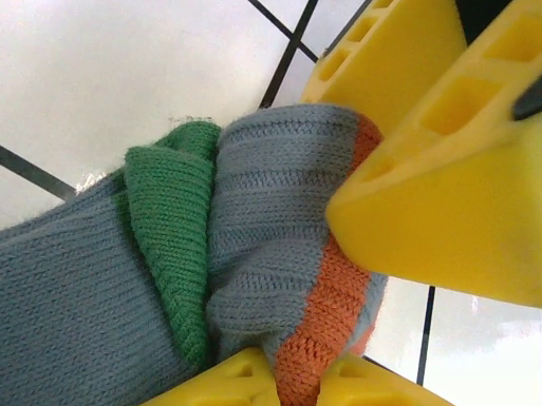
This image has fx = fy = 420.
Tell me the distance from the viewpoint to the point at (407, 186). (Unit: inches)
2.4 inches
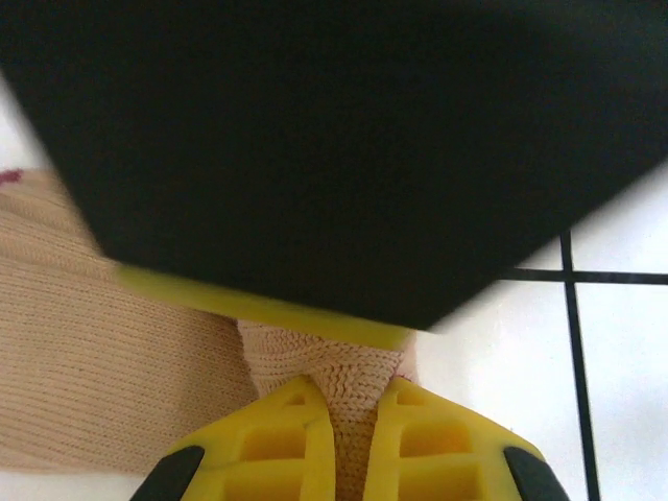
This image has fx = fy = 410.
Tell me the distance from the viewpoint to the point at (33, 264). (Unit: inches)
4.7 inches
